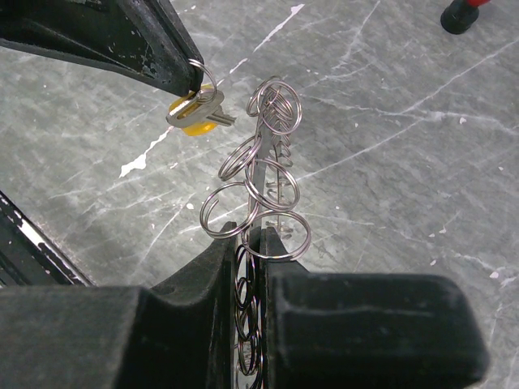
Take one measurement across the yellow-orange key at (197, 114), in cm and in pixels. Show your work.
True size ≈ 2.1 cm
Edge pixels: (174, 125), (220, 104)
Size in pixels = √((220 − 174)² + (125 − 104)²) = 51 px
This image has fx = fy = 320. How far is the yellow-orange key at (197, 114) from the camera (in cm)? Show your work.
Depth = focal length × true size / size in pixels = 320 × 2.1 / 51 = 13.2 cm
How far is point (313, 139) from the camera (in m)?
0.392
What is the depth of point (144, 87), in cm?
39.3
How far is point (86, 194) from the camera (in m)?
0.364
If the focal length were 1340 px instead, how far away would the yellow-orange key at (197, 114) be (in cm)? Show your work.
Depth = focal length × true size / size in pixels = 1340 × 2.1 / 51 = 55.2 cm
